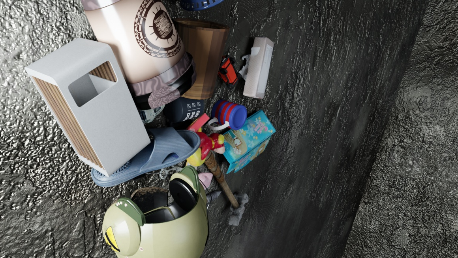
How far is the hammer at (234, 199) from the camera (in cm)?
118.1
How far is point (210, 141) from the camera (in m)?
0.983
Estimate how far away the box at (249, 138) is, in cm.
118.2
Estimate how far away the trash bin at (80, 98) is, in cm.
70.4
